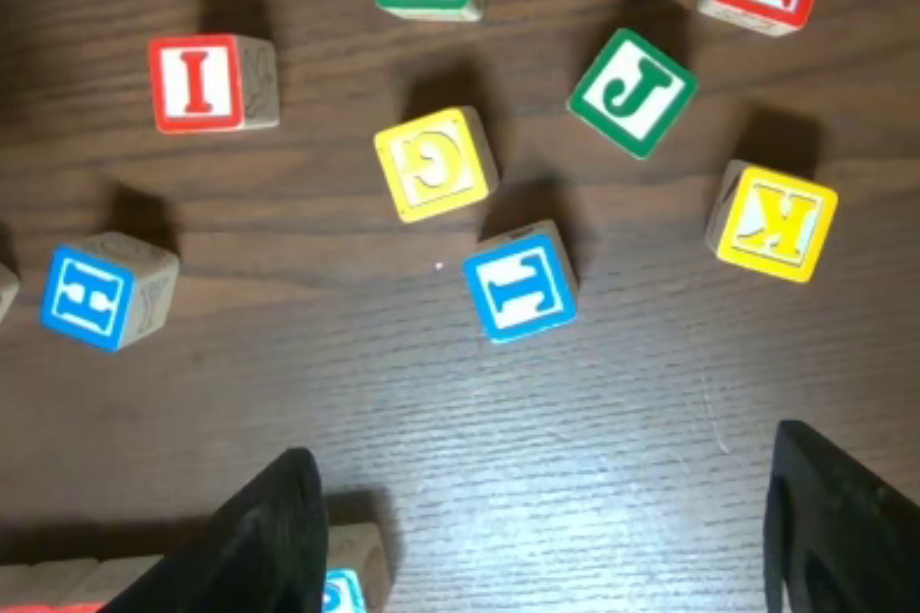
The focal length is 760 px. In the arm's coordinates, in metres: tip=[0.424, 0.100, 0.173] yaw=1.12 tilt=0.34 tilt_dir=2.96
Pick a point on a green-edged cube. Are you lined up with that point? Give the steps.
Green-edged cube: pixel (634, 92)
Spot straight below the gripper: (573, 285)
Offset right in the image: about 0.018 m
Offset up in the image: about 0.061 m
Image right, in the arm's axes = (cos(yaw), sin(yaw)) = (cos(1.12), sin(1.12)) = (0.436, 0.900)
Image up, in the arm's axes = (-sin(yaw), cos(yaw)) = (-0.900, 0.436)
Move = offset right * image right + offset up * image up = 0.018 * (0.436, 0.900) + 0.061 * (-0.900, 0.436) = (-0.047, 0.043) m
New position = tip + move = (0.424, 0.100) + (-0.047, 0.043) = (0.377, 0.143) m
Distance to move = sqrt((-0.047)^2 + 0.043^2) = 0.064 m
Lined up (within 0.02 m)? 0.064 >= 0.02, so no
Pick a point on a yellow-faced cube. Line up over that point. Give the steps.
Yellow-faced cube: pixel (775, 210)
Spot straight below the gripper: (573, 285)
Offset right in the image: about 0.062 m
Offset up in the image: about 0.026 m
Image right, in the arm's axes = (cos(yaw), sin(yaw)) = (cos(1.12), sin(1.12)) = (0.436, 0.900)
Image up, in the arm's axes = (-sin(yaw), cos(yaw)) = (-0.900, 0.436)
Move = offset right * image right + offset up * image up = 0.062 * (0.436, 0.900) + 0.026 * (-0.900, 0.436) = (0.004, 0.067) m
New position = tip + move = (0.424, 0.100) + (0.004, 0.067) = (0.428, 0.167) m
Distance to move = sqrt(0.004^2 + 0.067^2) = 0.067 m
Lined up already (within 0.02 m)? 0.067 >= 0.02, so no
